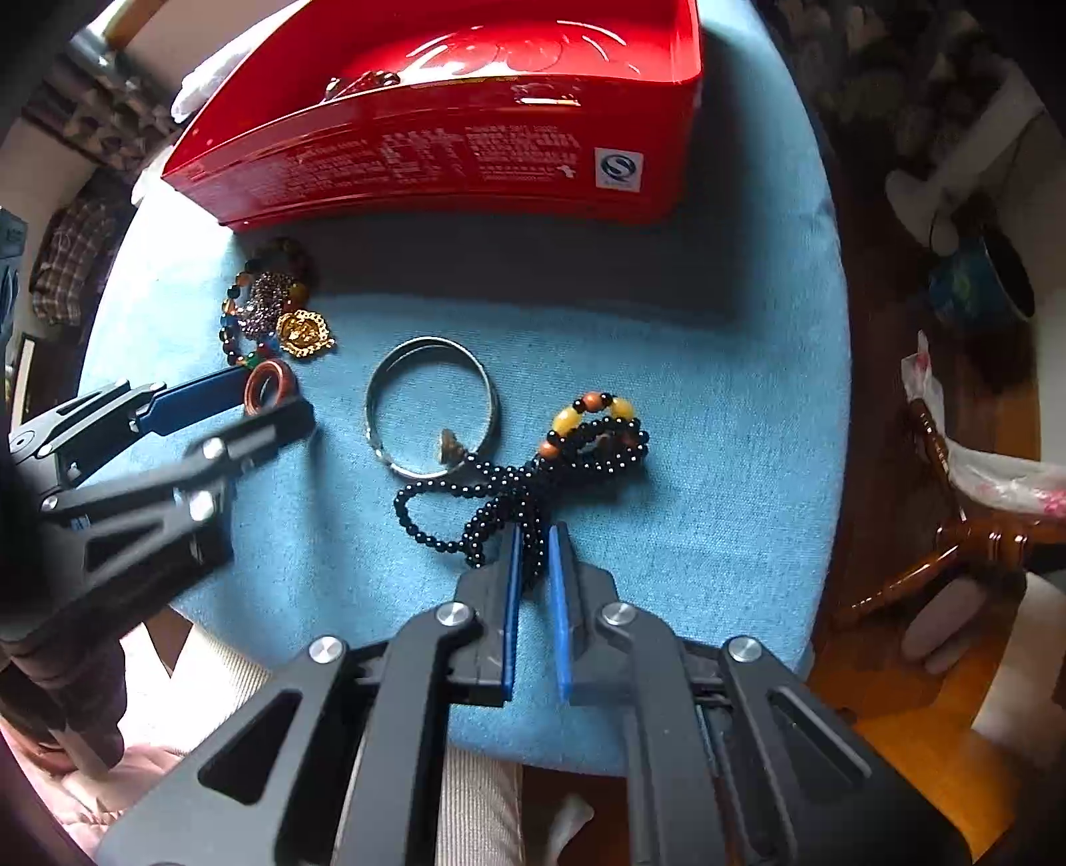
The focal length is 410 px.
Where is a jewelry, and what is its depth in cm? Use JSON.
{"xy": [516, 491], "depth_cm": 12.4}
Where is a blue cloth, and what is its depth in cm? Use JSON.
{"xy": [712, 314], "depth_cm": 12.8}
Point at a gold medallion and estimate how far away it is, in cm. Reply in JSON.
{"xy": [301, 332], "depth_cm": 14.7}
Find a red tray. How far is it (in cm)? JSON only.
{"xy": [553, 106], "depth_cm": 8.6}
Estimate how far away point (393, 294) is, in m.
0.15
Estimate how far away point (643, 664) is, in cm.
6.3
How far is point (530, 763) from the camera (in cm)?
11.9
